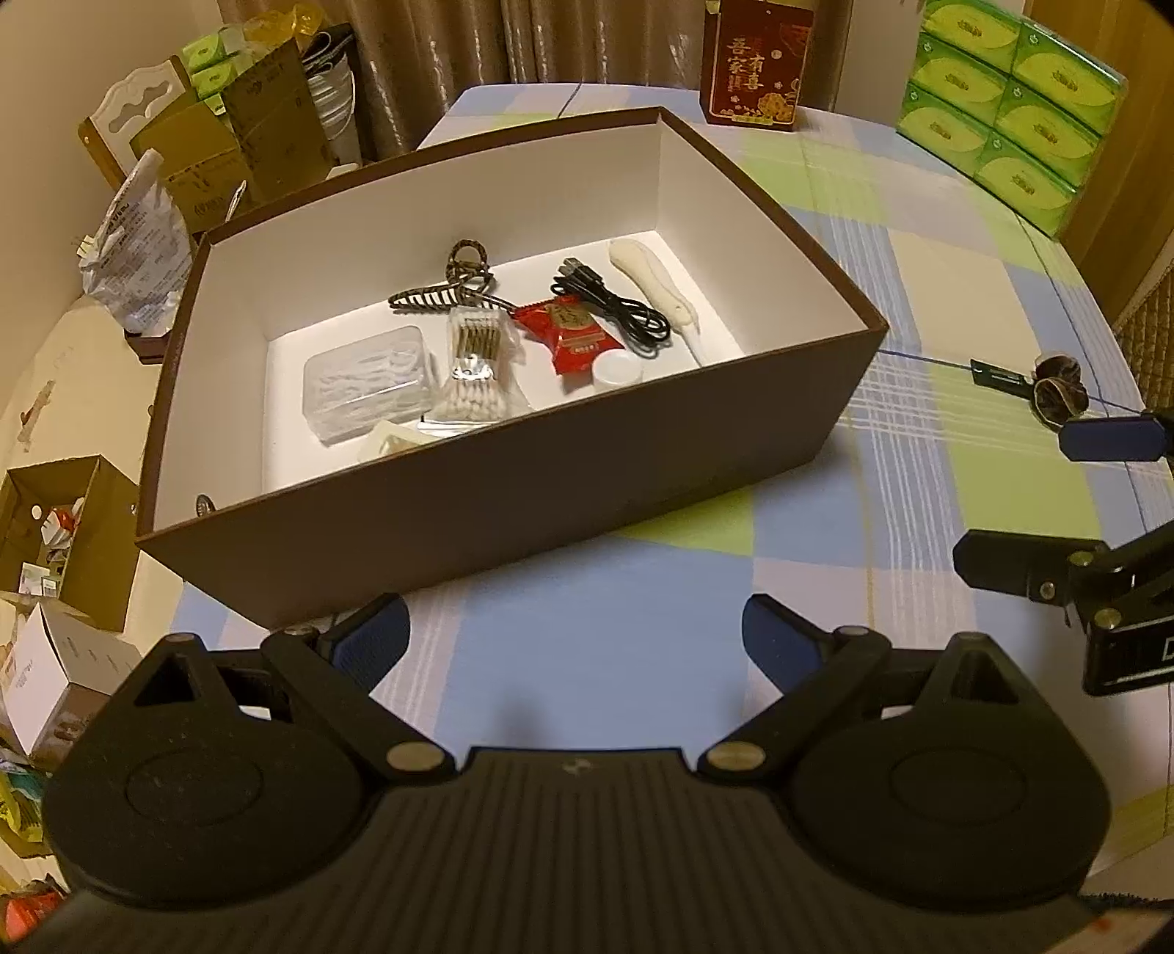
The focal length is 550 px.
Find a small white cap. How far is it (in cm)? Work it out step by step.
Pixel: (617, 369)
Endpoints: (593, 373), (642, 363)
Size in pixels = √((642 - 593)² + (373 - 363)²) = 50 px
Actual size ≈ 2.7 cm
Depth = focal length · actual size / size in pixels = 550 · 2.7 / 50 = 29.7 cm
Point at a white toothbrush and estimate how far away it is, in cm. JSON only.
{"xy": [629, 256], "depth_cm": 38.7}
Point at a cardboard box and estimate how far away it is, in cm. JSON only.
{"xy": [312, 531], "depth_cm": 19.9}
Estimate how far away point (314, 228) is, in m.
0.319
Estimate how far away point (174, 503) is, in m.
0.203
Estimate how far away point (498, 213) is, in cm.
36.5
